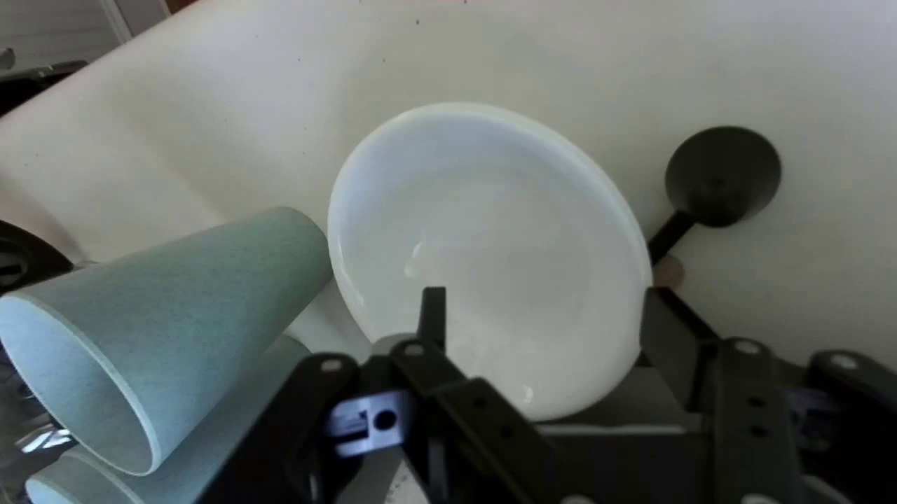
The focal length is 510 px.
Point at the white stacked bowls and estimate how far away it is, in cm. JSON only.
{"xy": [483, 232], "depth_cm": 21.2}
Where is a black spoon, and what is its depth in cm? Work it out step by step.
Pixel: (722, 176)
Edge pixels: (682, 144), (724, 227)
Size in the image = sqrt((724 - 682)**2 + (227 - 144)**2) = 93 px
Physical size ~ 3.0 cm
Depth = focal length * physical size / size in the image = 510 * 3.0 / 93 = 16.5 cm
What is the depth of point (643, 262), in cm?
16.9
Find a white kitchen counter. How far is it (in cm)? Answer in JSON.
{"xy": [232, 91], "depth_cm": 26.8}
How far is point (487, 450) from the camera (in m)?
0.082
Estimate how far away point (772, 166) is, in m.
0.162
